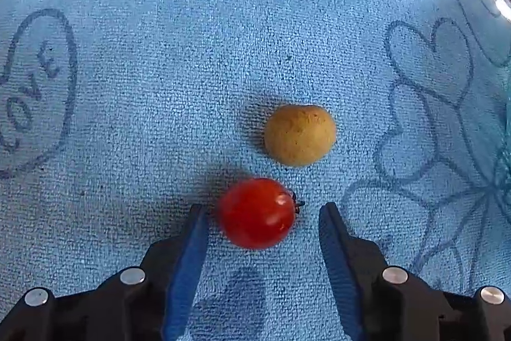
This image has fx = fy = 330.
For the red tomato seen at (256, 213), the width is 2.6 cm.
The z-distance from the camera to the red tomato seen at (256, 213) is 11.1 cm.
